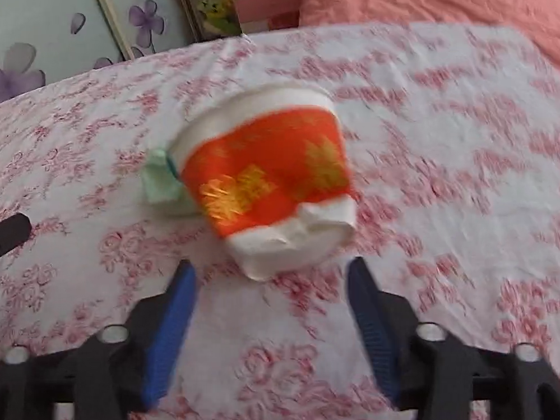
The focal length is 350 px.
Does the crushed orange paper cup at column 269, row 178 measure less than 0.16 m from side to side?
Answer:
yes
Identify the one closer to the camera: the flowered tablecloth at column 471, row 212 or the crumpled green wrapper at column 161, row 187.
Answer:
the flowered tablecloth
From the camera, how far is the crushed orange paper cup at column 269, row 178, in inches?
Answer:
6.0 in
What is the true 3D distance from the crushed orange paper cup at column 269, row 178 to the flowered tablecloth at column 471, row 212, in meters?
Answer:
0.106 m
